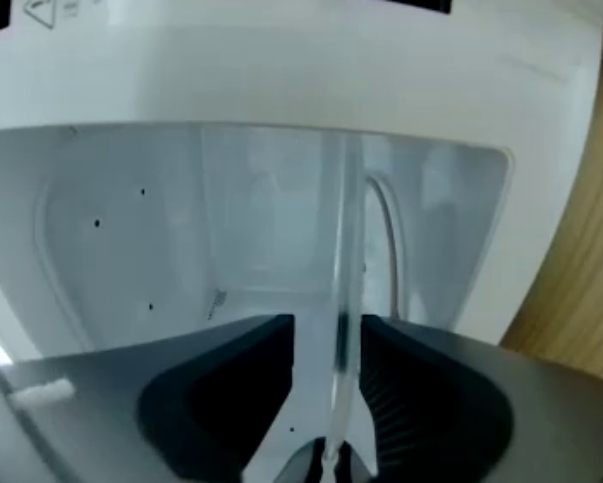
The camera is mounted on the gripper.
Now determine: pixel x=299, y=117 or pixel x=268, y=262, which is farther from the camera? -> pixel x=268, y=262
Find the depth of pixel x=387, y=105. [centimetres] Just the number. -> 4.6
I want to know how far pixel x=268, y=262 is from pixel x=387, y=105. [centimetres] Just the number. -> 31.0
